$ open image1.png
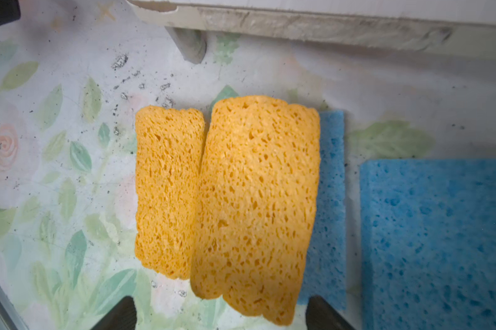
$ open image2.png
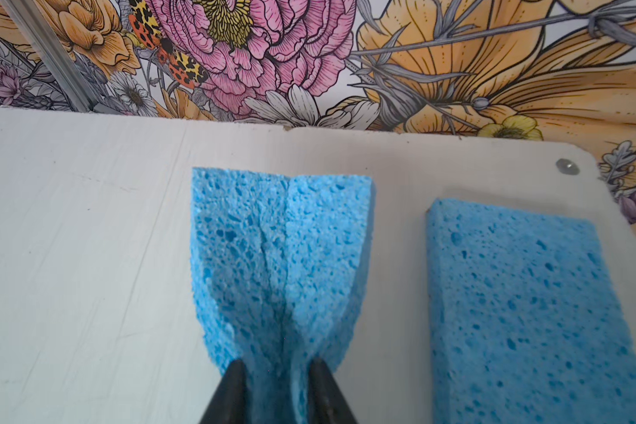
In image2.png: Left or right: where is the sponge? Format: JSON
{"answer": "right"}
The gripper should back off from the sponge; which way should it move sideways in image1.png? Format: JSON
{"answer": "right"}
